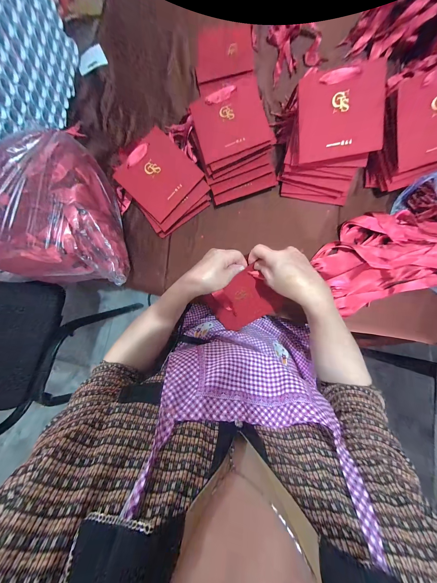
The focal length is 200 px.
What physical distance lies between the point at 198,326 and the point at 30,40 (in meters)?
0.706

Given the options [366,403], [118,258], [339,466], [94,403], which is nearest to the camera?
[339,466]

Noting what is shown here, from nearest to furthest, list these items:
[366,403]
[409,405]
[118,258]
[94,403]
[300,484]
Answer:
[300,484] → [94,403] → [366,403] → [118,258] → [409,405]

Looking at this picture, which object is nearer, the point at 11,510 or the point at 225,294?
the point at 11,510

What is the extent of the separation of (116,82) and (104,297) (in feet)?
2.696

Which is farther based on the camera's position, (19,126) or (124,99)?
(124,99)

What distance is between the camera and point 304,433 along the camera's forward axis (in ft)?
0.734

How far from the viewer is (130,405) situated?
21.8cm

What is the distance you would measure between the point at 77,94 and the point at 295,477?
90.5cm

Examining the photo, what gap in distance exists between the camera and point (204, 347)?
314 mm

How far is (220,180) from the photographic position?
0.433 m

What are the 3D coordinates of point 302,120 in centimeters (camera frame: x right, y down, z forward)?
(15.7, -31.9, 37.0)

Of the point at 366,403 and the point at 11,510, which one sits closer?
the point at 11,510

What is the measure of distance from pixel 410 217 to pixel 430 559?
1.599 feet

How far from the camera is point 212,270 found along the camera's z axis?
0.324 metres

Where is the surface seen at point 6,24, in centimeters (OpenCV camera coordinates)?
(-40.4, -50.9, 37.8)

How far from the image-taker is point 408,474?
0.219 metres

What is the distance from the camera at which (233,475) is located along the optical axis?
0.591 feet

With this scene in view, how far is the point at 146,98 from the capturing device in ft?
1.707

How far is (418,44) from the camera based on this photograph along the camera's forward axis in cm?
53.6

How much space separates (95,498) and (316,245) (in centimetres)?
49.2

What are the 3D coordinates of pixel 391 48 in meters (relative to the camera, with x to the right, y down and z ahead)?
(0.390, -0.547, 0.446)

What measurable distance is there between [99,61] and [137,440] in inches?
33.79
